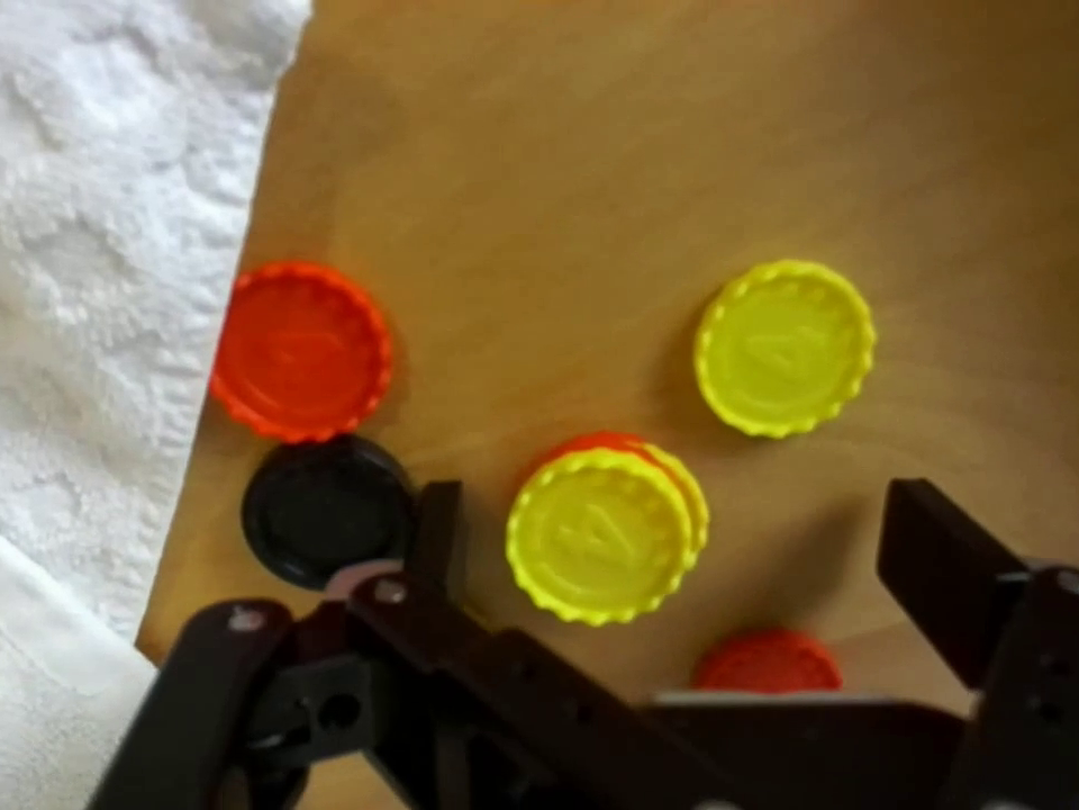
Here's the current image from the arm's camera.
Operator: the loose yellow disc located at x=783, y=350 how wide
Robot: 3.2 cm
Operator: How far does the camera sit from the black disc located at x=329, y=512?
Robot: 15.2 cm
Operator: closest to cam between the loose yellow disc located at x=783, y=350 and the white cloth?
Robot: the white cloth
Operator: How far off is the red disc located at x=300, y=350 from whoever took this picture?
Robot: 14.0 cm
